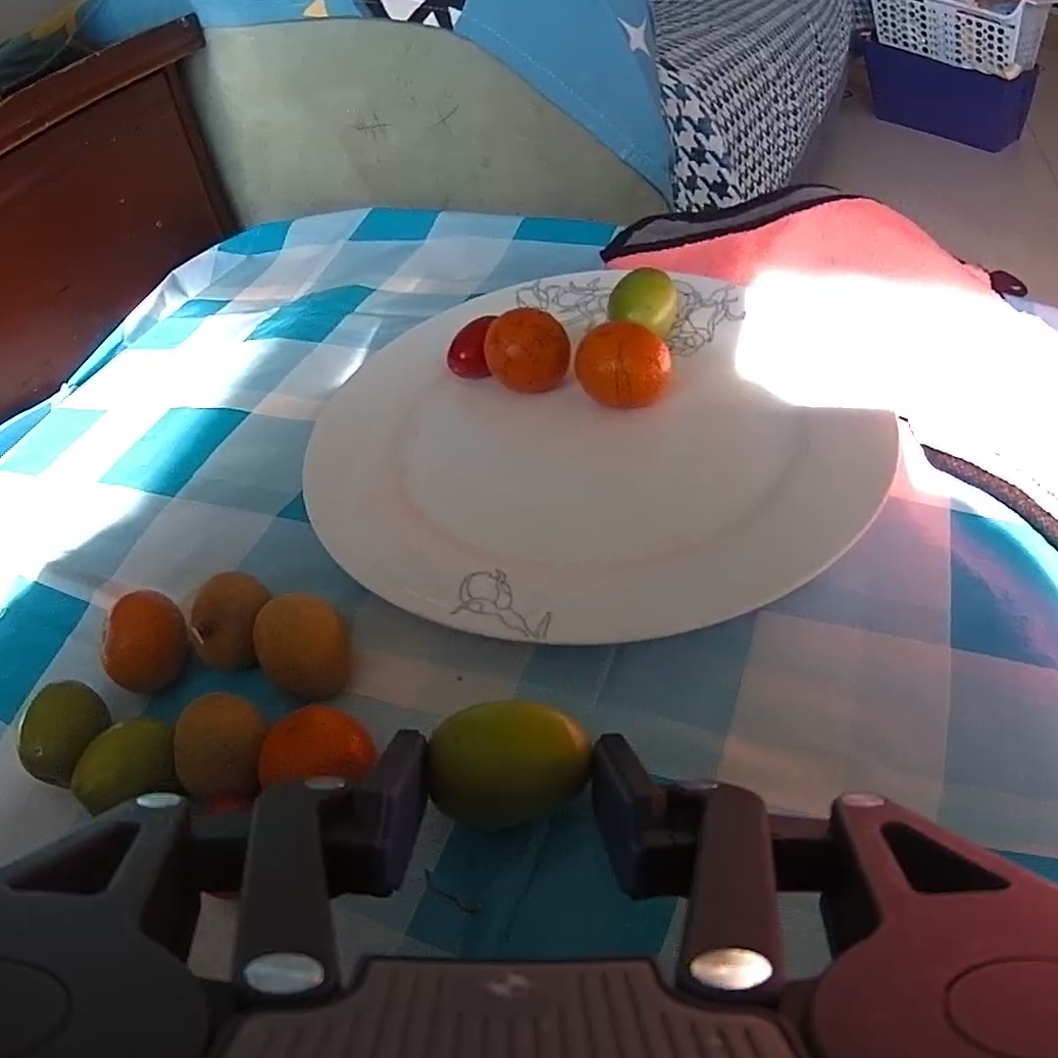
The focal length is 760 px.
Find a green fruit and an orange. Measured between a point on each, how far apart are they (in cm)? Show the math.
Green fruit: pixel (507, 762), depth ≈ 13.6 cm
Orange: pixel (620, 366), depth ≈ 25.4 cm
Offset in the image plane ≈ 11.3 cm
Depth offset = 25.4 - 13.6 = 11.8 cm
Total distance = sqrt(offset in the image plane^2 + depth offset^2) = sqrt(11.3^2 + 11.8^2) = 16.3 cm
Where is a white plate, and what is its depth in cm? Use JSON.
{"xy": [558, 518], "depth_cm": 23.6}
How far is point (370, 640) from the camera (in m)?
0.221
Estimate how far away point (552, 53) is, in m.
0.337
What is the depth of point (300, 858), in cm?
7.7
